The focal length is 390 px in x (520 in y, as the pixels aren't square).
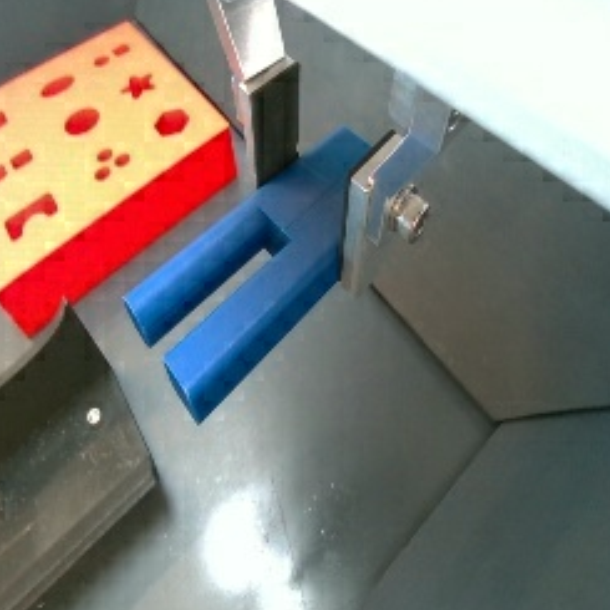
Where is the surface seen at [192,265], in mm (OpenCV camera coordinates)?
(-37, -10, 126)

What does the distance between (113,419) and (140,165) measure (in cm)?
17.4

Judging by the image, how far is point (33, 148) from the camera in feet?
1.220

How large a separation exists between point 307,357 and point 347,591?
130 millimetres

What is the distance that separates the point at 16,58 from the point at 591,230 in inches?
26.23

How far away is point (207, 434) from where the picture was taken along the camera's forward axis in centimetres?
29.2

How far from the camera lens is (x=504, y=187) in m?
0.272

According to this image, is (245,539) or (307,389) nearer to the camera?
(245,539)

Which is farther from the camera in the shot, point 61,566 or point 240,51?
point 61,566

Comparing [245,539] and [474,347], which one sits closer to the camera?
[245,539]

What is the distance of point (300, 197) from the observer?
0.451ft

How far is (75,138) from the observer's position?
37.6 cm

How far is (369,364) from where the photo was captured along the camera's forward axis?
31.4cm

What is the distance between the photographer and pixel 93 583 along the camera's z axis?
249 millimetres

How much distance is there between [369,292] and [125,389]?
0.213 metres

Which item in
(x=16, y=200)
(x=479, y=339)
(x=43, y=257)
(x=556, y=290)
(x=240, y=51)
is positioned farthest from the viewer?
(x=16, y=200)

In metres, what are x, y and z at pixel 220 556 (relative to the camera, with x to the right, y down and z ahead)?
(-0.056, 0.125, 0.255)

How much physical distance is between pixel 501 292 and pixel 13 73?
633 millimetres

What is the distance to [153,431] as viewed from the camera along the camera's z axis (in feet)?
0.964

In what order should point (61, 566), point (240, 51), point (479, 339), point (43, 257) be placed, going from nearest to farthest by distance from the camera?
point (240, 51) → point (61, 566) → point (479, 339) → point (43, 257)

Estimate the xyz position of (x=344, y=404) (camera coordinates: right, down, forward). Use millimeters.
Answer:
(30, 57, 299)

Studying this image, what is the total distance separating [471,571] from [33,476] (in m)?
0.293

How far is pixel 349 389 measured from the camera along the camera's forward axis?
1.000ft
